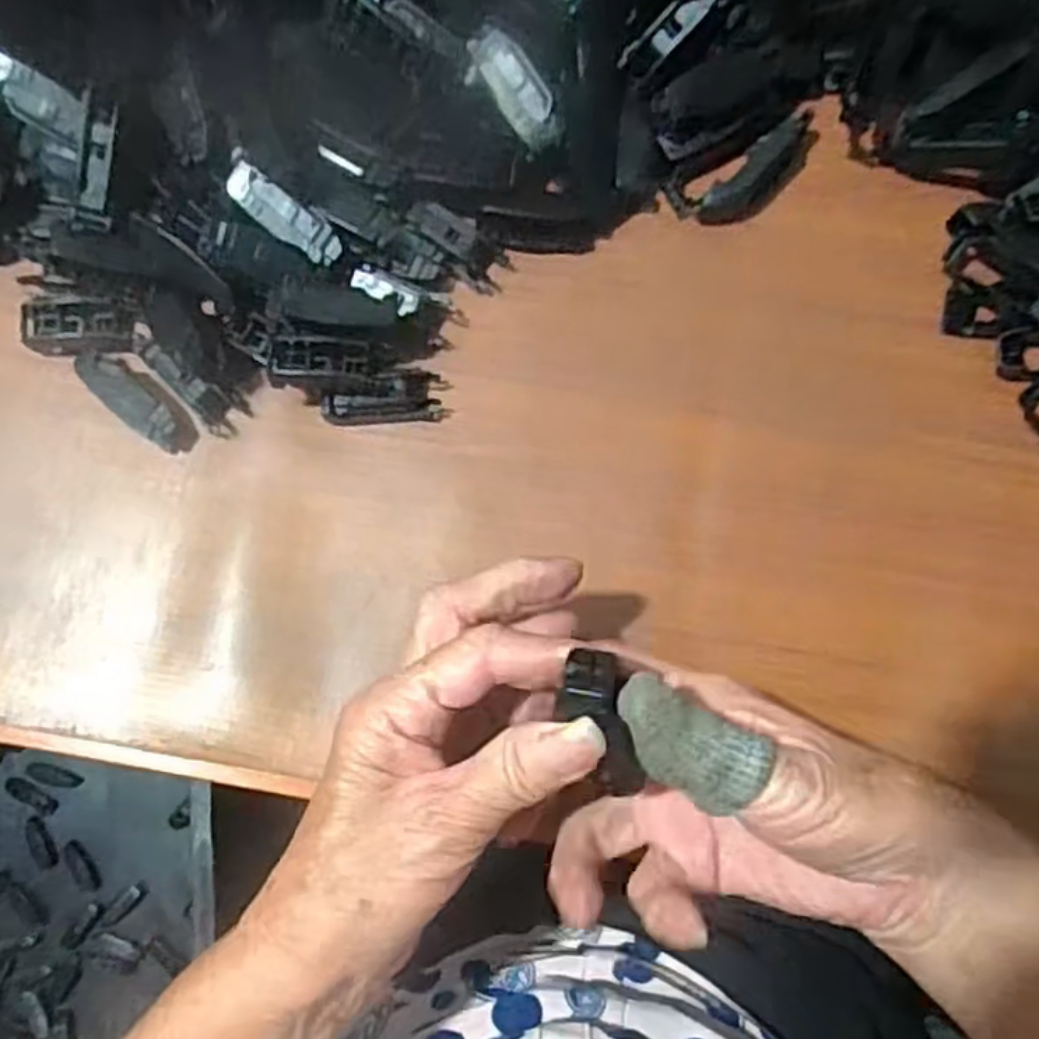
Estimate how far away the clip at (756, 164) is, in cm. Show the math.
Opposite edges: (698, 224), (813, 117)
Physical size ≈ 6.4 cm
Size in pixels = √((813 − 698)² + (224 − 117)²) = 157 px
Focal length ≈ 890 px
Depth = focal length × physical size / size in pixels = 890 × 6.4 / 157 = 36.3 cm
